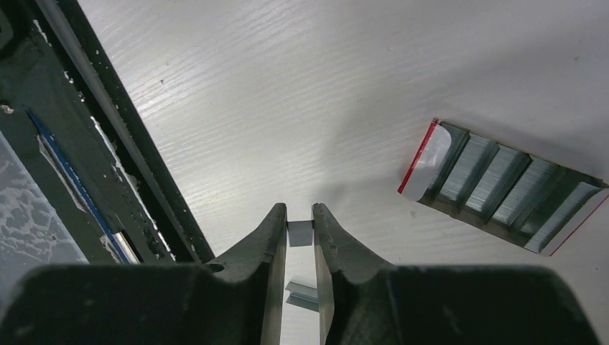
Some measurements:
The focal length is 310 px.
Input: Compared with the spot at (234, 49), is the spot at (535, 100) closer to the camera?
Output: Yes
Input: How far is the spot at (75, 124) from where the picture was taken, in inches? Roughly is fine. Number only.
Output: 9
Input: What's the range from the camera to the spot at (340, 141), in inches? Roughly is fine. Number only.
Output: 6
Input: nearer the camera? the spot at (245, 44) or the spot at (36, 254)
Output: spot at (245, 44)
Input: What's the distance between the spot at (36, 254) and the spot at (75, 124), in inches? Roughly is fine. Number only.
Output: 8
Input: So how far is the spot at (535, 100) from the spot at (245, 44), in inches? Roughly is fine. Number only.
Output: 5
